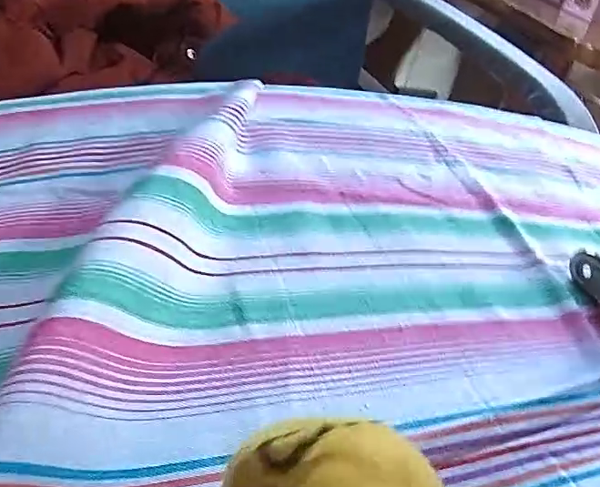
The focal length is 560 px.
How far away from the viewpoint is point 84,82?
52.6 centimetres

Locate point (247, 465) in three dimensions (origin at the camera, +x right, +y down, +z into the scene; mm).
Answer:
(-10, 41, 98)

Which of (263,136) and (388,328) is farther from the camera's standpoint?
(263,136)

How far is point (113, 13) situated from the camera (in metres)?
0.526

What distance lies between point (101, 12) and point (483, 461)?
524 mm

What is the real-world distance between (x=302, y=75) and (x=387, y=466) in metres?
0.821

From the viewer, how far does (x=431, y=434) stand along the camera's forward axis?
0.156 meters

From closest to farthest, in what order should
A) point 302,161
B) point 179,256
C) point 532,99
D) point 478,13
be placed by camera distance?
1. point 179,256
2. point 302,161
3. point 532,99
4. point 478,13

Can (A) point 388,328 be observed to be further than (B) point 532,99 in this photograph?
No

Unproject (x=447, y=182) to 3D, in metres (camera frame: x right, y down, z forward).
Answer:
(0.074, -0.034, 0.280)

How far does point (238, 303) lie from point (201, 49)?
66.3cm

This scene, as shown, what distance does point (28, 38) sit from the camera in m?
0.412

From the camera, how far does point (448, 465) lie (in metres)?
0.148

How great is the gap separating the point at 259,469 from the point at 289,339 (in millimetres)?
76

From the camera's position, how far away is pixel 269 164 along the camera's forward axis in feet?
0.820

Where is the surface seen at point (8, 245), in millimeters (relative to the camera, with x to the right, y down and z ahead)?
(-99, -5, 175)

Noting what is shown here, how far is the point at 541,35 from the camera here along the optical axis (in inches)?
30.09

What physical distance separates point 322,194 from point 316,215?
17 mm

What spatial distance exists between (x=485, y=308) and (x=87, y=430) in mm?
152

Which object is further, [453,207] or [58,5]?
[58,5]

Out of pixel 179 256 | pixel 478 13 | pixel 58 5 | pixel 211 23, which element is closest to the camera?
pixel 179 256

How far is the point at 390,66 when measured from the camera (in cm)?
120.6

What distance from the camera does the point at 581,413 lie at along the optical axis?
179 mm
